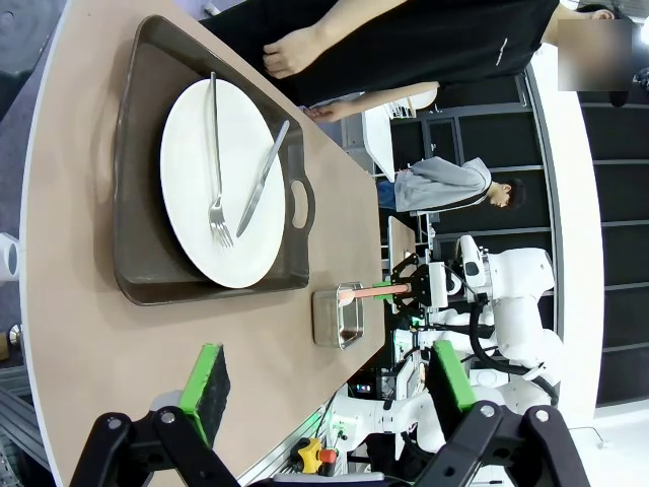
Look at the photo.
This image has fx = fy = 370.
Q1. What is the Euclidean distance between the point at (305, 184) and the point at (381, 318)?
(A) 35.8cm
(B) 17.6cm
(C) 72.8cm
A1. (C) 72.8cm

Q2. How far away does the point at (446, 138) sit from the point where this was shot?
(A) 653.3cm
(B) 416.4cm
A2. (B) 416.4cm

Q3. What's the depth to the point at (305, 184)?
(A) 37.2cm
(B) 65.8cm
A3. (B) 65.8cm

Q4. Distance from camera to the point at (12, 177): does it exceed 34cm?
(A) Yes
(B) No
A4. (A) Yes

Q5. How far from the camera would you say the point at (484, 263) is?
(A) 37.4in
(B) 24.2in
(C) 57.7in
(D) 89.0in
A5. (B) 24.2in

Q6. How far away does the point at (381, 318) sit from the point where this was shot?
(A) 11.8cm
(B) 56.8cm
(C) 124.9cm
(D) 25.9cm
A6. (C) 124.9cm

